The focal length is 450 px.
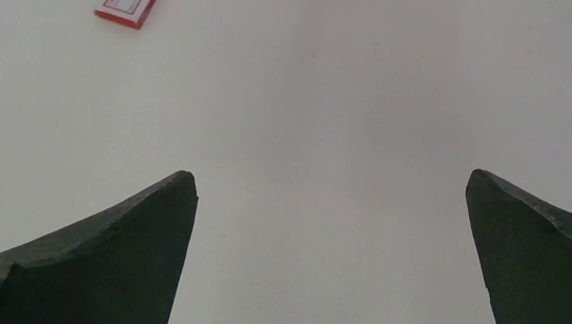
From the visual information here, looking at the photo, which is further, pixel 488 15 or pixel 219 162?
pixel 488 15

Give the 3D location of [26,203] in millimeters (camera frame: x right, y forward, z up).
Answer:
(-184, 348, -29)

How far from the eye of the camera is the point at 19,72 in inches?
14.98

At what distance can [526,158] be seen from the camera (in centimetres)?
40.6

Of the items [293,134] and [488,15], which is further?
[488,15]

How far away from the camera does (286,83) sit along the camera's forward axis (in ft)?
1.324

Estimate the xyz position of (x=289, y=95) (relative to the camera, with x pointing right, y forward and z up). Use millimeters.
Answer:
(4, 400, 60)

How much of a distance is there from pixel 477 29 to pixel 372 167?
0.205 meters

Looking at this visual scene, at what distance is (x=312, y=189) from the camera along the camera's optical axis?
374mm

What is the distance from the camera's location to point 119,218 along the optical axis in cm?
10.5

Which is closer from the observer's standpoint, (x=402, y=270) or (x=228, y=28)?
(x=402, y=270)

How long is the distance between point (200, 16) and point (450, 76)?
24.6cm

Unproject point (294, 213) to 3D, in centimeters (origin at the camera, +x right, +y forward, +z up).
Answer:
(0.8, 36.5, -4.0)

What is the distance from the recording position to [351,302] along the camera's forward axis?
347 millimetres

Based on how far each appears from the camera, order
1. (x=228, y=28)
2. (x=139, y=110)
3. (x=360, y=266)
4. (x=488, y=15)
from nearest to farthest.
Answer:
(x=360, y=266), (x=139, y=110), (x=228, y=28), (x=488, y=15)

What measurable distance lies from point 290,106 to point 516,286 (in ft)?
1.000

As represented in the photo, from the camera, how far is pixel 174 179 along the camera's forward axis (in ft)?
0.444

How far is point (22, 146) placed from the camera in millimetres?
361

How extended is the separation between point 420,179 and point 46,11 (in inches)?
13.92

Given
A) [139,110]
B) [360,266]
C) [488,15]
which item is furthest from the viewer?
[488,15]

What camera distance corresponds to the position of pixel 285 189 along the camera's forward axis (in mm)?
371

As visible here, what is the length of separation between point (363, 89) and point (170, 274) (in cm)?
31.3

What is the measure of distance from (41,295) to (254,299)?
277 mm
